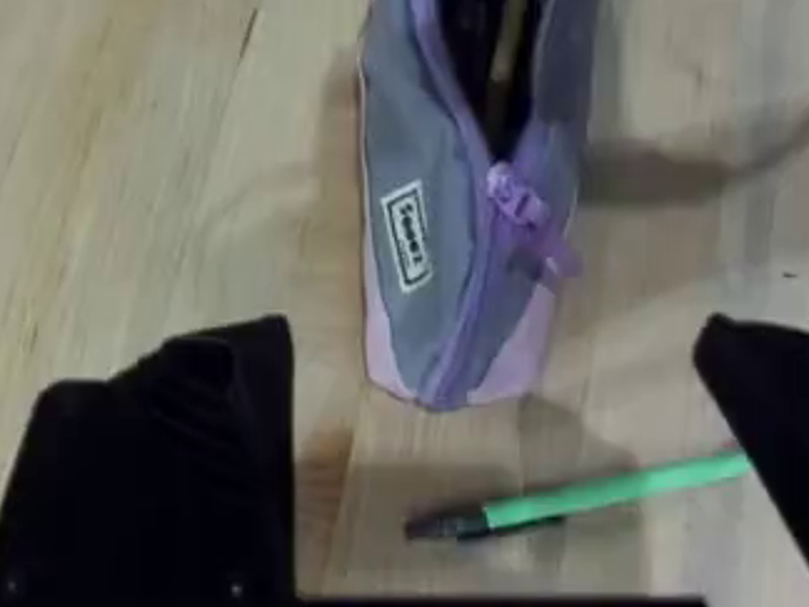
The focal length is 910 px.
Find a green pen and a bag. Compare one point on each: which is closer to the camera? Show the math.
Green pen: pixel (505, 515), depth ≈ 36.3 cm
Bag: pixel (473, 183), depth ≈ 31.1 cm
Compare the depths: 31.1 < 36.3
Answer: bag
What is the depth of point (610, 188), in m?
0.410
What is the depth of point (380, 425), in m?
0.384
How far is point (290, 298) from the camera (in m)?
0.401
